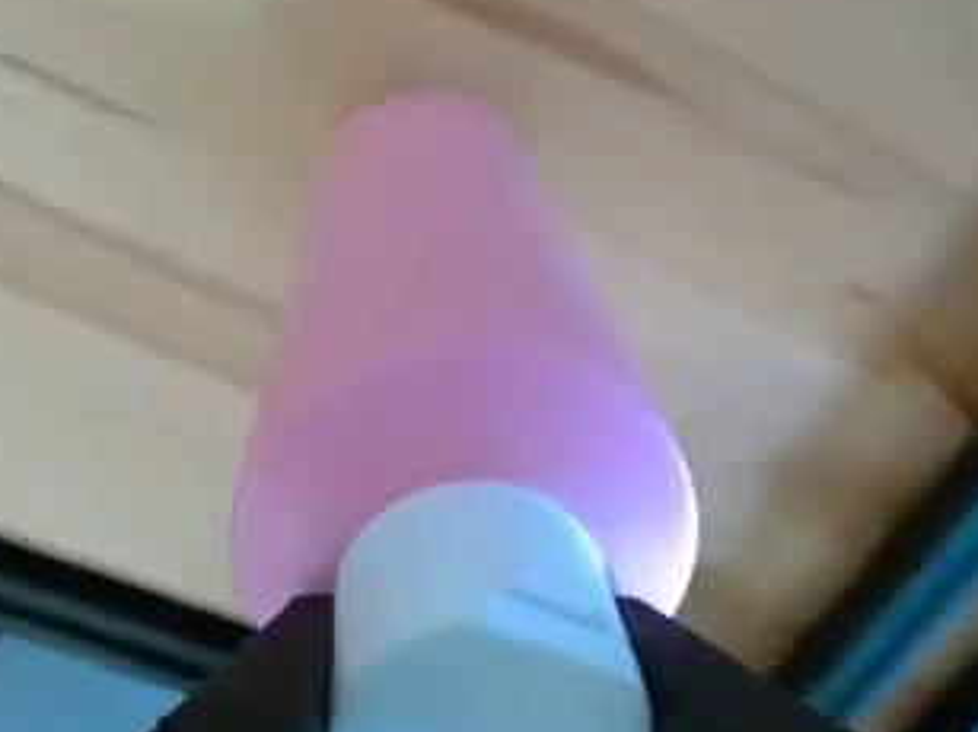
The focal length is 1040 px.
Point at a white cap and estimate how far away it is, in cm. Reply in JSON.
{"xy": [479, 666], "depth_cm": 8.1}
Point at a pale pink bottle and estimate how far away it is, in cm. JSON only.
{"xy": [450, 380], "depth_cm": 10.4}
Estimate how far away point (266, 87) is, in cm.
22.3
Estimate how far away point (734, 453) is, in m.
0.272
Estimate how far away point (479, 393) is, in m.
0.104
